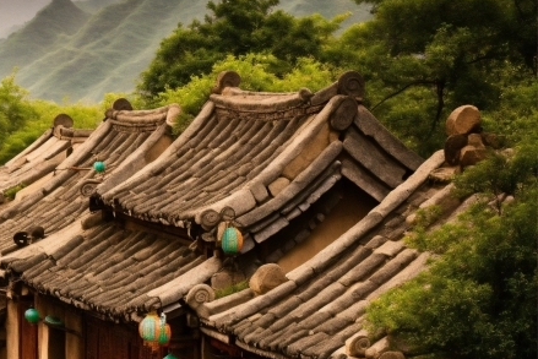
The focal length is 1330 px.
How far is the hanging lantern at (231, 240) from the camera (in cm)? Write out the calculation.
Endpoints: (231, 224), (231, 255)
True size ≈ 33.9 cm
Size in the image = 255 - 224 = 31 px
Distance from the camera = focal length × true size / size in the image = 1330 × 33.9 / 31 = 1454.4 cm
